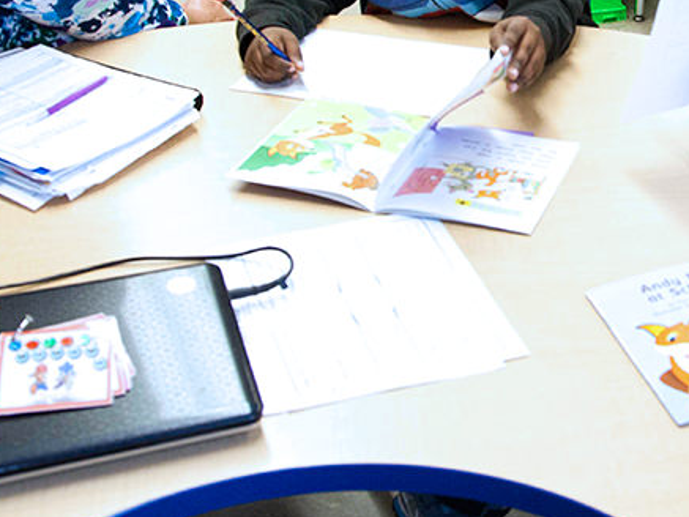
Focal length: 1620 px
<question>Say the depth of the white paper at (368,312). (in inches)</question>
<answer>54.0 inches.</answer>
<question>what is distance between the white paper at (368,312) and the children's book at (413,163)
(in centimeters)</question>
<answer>23.7 centimeters.</answer>
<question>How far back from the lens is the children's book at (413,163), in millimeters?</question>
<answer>1575 millimeters.</answer>
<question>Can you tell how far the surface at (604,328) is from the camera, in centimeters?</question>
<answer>135.9 centimeters.</answer>
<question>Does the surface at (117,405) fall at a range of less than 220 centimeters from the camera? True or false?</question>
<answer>True.</answer>
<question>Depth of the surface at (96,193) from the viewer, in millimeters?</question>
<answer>1521 millimeters.</answer>
